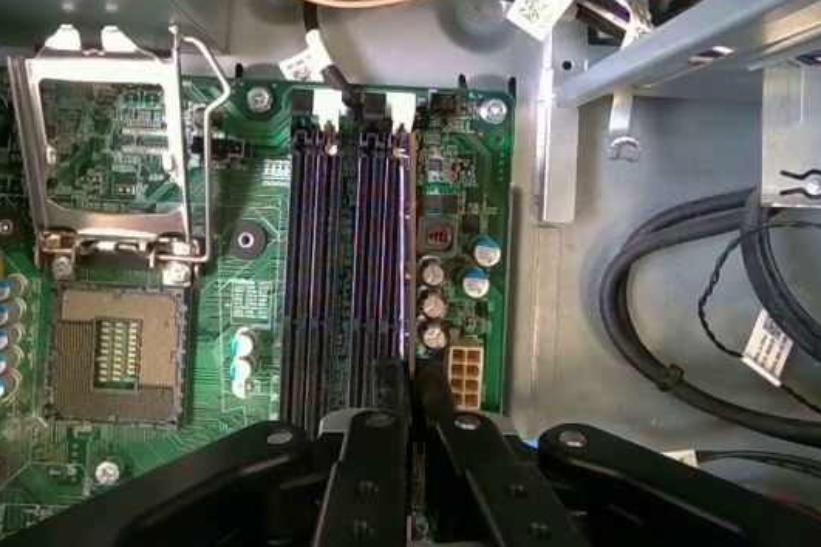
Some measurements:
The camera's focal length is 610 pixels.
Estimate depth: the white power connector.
approx. 17.8 cm
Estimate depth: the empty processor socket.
approx. 18.7 cm
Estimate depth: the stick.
approx. 17.8 cm
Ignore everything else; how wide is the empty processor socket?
approx. 4.0 cm
